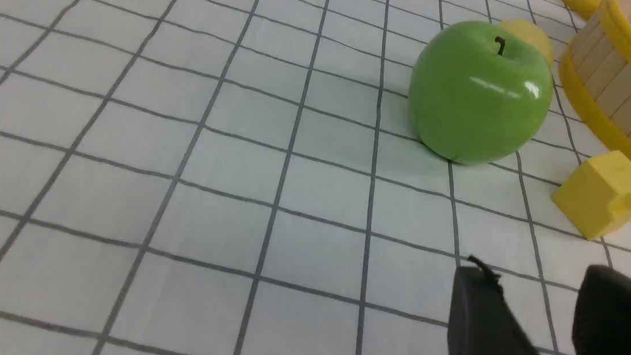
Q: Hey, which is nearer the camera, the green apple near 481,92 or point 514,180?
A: the green apple near 481,92
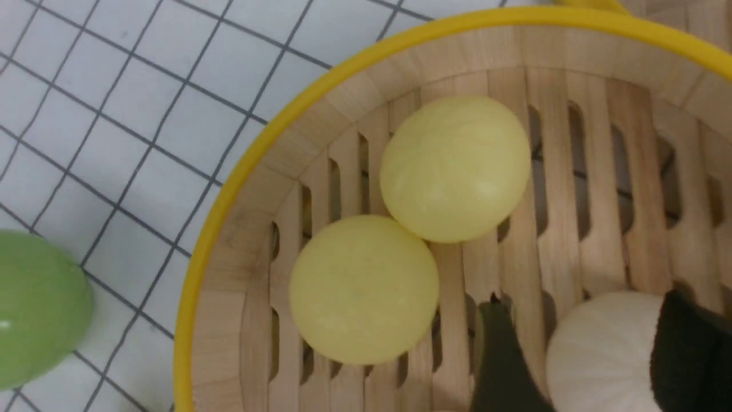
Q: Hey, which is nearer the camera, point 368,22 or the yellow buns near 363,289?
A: the yellow buns near 363,289
